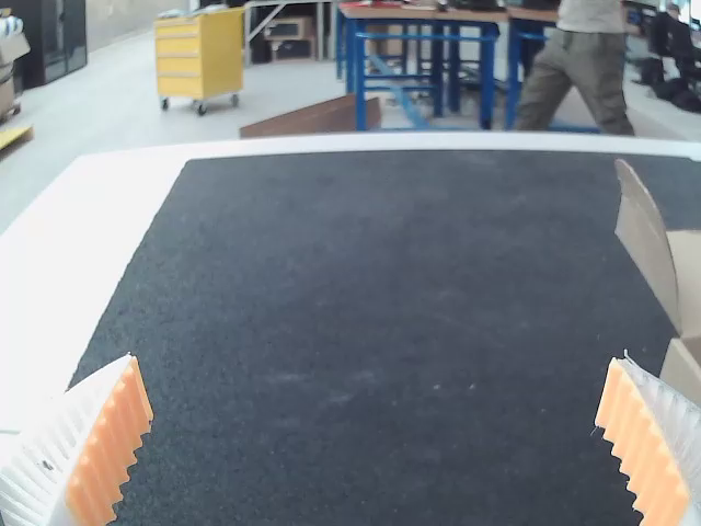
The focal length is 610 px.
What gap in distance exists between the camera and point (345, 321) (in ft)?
1.686

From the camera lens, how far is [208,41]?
4532mm

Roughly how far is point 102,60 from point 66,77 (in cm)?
73.5

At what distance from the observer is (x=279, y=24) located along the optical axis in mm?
7039

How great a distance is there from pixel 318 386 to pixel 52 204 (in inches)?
24.55

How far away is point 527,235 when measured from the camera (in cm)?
67.9

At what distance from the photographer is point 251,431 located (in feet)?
1.275

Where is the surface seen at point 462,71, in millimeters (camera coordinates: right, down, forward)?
(752, -1793, 5068)

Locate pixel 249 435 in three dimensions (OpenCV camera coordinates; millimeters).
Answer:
(-86, 108, 385)

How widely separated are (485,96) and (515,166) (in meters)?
2.588

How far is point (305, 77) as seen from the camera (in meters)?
6.088

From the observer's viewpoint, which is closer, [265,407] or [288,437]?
[288,437]

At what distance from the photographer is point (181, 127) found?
172.67 inches

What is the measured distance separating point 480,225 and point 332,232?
0.566 ft

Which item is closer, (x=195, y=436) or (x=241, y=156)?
(x=195, y=436)

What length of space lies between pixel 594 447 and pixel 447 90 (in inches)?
178.12

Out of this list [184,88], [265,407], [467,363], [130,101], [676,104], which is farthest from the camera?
[676,104]

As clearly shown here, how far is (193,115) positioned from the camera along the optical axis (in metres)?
4.733

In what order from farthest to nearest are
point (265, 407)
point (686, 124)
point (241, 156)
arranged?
point (686, 124) → point (241, 156) → point (265, 407)

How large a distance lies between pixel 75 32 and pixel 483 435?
838.2 cm

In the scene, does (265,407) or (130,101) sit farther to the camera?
(130,101)

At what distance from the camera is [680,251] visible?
41.4 centimetres

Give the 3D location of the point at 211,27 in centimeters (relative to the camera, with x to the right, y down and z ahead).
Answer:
(-139.0, -205.7, 450.6)
